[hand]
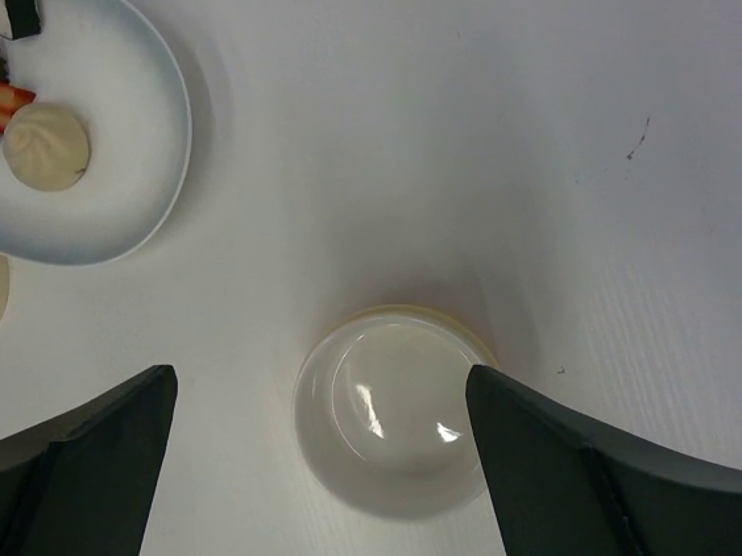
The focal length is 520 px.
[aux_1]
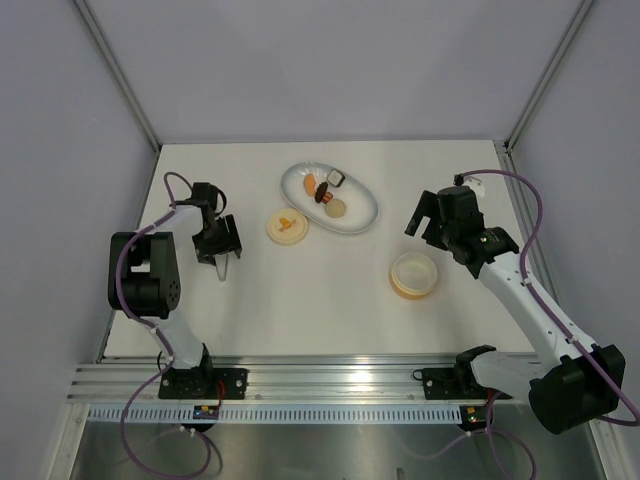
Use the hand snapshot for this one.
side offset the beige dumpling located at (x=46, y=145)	left 18.1 centimeters
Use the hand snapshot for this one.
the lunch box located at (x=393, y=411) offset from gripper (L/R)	right 4.3 centimeters
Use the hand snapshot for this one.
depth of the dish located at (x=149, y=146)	34.7 centimeters
